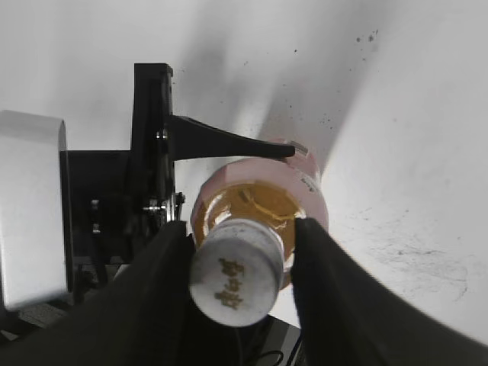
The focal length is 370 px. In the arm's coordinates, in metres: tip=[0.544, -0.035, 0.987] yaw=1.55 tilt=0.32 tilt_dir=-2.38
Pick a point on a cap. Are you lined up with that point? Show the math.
Cap: at (235, 279)
Going straight down, the gripper lands at: (242, 247)
Gap right in the picture: about 0.000 m
Gap up in the picture: about -0.007 m
Picture right, in the arm's axes = (cos(yaw), sin(yaw)) = (cos(1.55), sin(1.55)) = (0.021, 1.000)
Picture up, in the arm's axes = (-sin(yaw), cos(yaw)) = (-1.000, 0.021)
Move = gap right * picture right + gap up * picture up = 0.000 * (0.021, 1.000) + (-0.007) * (-1.000, 0.021) = (0.007, 0.000) m
Goal = tip + move = (0.544, -0.035) + (0.007, 0.000) = (0.551, -0.035) m
Length of the move = sqrt(0.007^2 + 0.000^2) = 0.007 m
Lined up (within 0.02 m)? 0.007 < 0.02, so yes
